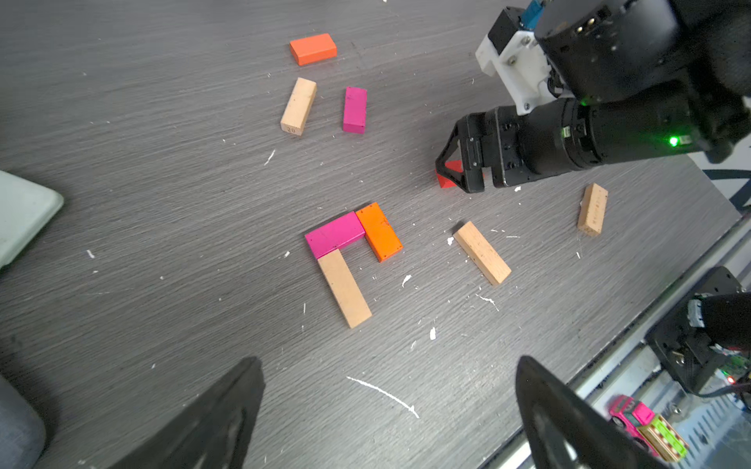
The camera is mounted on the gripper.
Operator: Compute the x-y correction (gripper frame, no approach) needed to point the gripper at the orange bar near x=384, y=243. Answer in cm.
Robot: 0.3 cm to the right and 6.2 cm down
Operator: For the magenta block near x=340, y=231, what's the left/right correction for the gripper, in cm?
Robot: 4.6 cm to the left
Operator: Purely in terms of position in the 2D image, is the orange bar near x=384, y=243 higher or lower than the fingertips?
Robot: higher
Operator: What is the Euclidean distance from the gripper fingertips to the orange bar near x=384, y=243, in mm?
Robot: about 202 mm
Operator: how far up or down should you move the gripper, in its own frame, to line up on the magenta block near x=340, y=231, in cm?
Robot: 4.8 cm down
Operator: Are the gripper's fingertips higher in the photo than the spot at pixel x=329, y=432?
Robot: yes
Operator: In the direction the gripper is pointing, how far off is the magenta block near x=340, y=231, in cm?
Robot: about 19.3 cm
